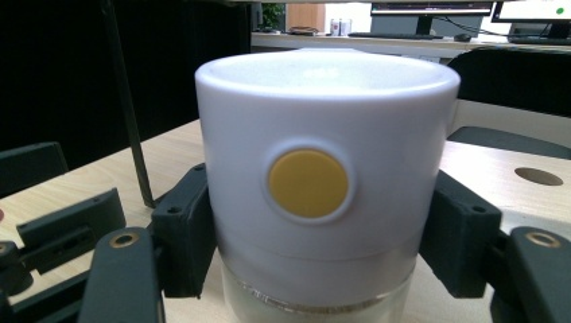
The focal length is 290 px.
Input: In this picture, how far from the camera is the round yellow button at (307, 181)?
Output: 5.8 cm
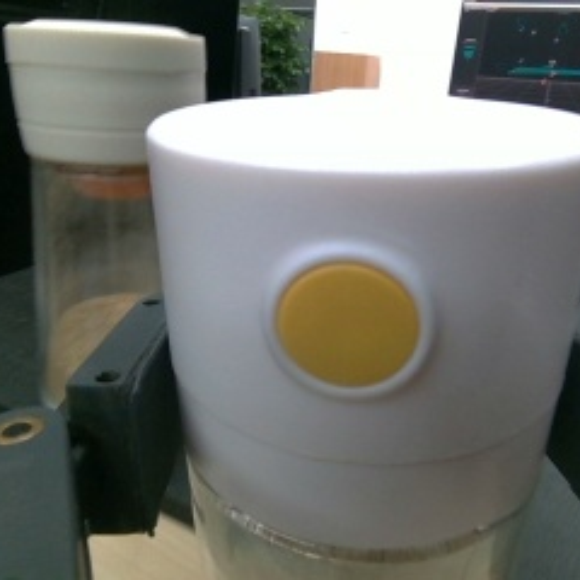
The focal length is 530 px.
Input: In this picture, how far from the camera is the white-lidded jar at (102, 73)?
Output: 13.2 cm
